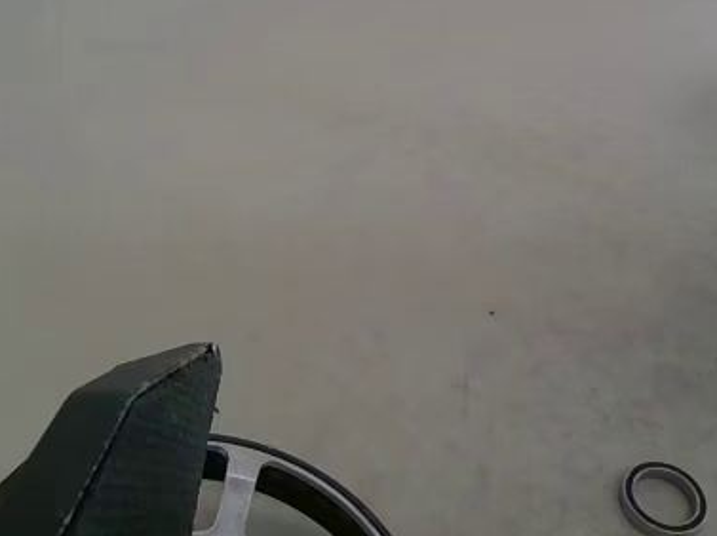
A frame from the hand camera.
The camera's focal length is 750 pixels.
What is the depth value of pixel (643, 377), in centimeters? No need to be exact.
about 17cm
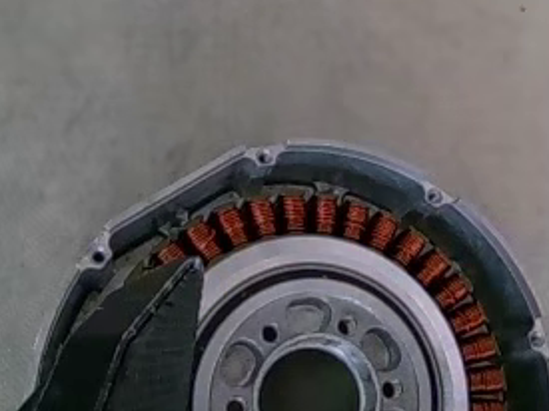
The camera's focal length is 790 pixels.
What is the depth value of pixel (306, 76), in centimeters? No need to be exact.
about 18cm
